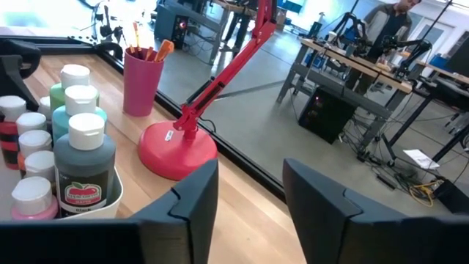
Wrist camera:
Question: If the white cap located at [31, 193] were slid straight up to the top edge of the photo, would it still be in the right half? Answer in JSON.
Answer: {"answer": "no"}

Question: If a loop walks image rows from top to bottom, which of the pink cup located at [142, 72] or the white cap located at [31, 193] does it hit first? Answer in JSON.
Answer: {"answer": "the pink cup"}

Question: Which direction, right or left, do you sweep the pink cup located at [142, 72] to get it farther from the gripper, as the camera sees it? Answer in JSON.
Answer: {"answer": "left"}

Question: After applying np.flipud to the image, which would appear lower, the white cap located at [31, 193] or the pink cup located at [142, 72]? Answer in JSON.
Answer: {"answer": "the pink cup"}

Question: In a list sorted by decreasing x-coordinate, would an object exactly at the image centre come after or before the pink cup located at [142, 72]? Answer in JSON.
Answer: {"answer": "before"}

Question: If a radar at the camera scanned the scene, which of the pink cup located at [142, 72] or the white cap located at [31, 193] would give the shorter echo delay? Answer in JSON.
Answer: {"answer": "the white cap"}

